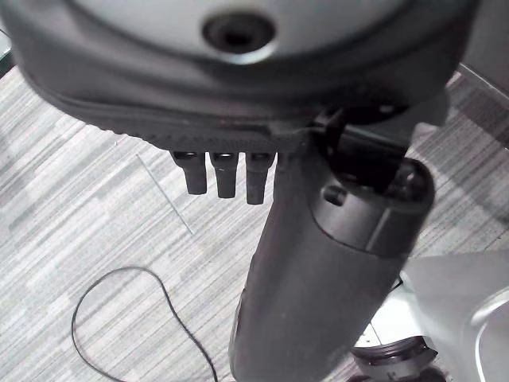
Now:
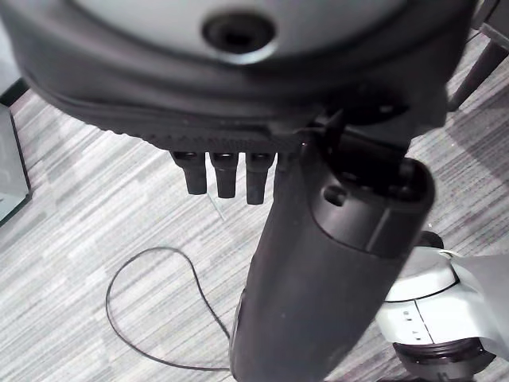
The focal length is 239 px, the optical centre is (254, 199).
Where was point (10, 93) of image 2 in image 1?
hidden
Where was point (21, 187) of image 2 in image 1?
hidden
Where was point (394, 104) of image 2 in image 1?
on the gripper
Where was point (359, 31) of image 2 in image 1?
on the gripper
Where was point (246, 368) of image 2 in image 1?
on the gripper
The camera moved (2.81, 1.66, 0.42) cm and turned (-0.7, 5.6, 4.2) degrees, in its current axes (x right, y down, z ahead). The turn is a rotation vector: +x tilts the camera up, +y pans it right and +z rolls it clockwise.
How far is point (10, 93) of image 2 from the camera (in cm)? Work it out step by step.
Match in image 1: hidden, so can't triangulate
Depth by eye ≈ 54.9 cm
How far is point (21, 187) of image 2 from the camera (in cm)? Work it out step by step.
Match in image 1: hidden, so can't triangulate
Depth by eye ≈ 51.6 cm
